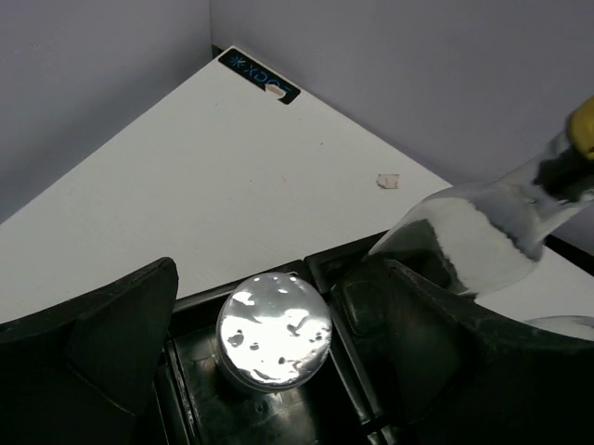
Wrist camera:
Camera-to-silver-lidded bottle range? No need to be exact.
The camera is 179 millimetres from the silver-lidded bottle.

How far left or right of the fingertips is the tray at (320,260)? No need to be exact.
Roughly 28 millimetres right for the tray.

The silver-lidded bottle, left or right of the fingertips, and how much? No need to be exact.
I'd say 3 millimetres left.

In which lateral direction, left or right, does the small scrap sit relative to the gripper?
Right, I think.

